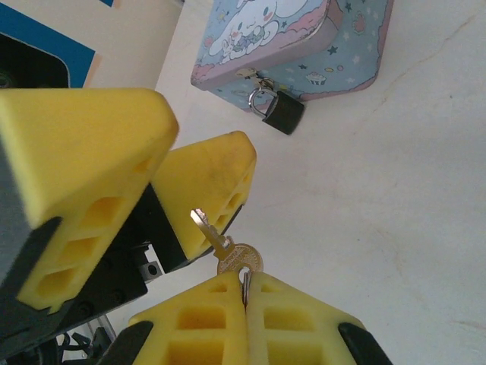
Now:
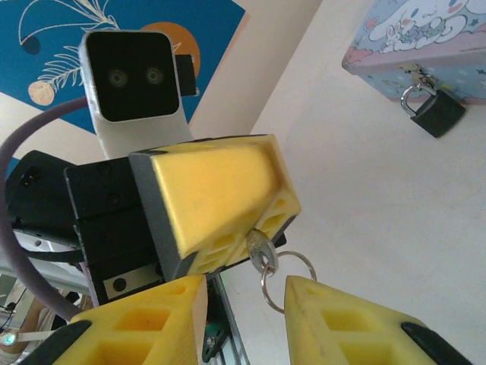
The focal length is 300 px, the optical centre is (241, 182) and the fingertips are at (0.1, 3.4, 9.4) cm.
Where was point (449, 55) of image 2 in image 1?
[272, 53]
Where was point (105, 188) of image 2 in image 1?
out of view
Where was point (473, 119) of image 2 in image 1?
[312, 112]
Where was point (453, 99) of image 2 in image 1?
[293, 99]
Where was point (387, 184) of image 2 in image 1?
[260, 187]
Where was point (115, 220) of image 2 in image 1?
out of view
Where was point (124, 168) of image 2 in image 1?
out of view
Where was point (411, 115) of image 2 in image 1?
[262, 117]
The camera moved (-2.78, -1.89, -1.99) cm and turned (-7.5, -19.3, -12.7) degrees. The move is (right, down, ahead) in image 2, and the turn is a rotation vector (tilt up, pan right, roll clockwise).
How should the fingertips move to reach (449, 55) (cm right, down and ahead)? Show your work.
Match in image 1: (272, 53)
Lens distortion: small
With the camera's turn undone = (272, 53) rotated by (7.5, 19.3, 12.7) degrees = (428, 8)
Shift in y = 8 - 55 = -47 px
Pixels from centre = 8 - 182 = -174 px
Depth = (focal length * move down - pixels from centre * move ahead) / shift = (300 * (-1.89) - (-174) * (-1.99)) / (-47) = (-567 - 346.26) / (-47) = -913.26 / (-47) = 19.4 cm
Right of the camera ≈ 13.7 cm
Down from the camera ≈ -8.4 cm
Offset = (right, down, depth) - fingertips = (13.7, -8.4, 19.4) - (0.1, 3.4, 9.4) = (13.6, -11.8, 10.0) cm
Between the fingers? no
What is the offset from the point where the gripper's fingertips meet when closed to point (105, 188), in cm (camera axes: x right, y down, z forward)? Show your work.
Match in image 1: out of view, so can't triangulate
Depth ≈ 13.5 cm
Right of the camera = (x - centre x) * depth / focal length = (105 - 241) * 13.5 / 300 = -6.1 cm
Down from the camera = (y - centre y) * depth / focal length = (188 - 182) * 13.5 / 300 = 0.3 cm
Offset = (right, down, depth) - fingertips = (-6.1, 0.3, 13.5) - (0.1, 3.4, 9.4) = (-6.2, -3.1, 4.1) cm
Between the fingers? no
